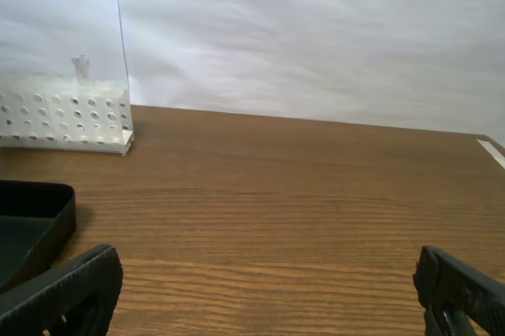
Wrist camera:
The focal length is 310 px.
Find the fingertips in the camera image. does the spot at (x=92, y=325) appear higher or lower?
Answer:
In the camera image, the spot at (x=92, y=325) appears lower than the fingertips.
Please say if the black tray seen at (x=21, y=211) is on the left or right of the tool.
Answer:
The answer is left.
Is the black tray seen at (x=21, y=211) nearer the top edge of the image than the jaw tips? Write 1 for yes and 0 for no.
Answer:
1.
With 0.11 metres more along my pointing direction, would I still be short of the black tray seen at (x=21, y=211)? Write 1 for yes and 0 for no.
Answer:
1
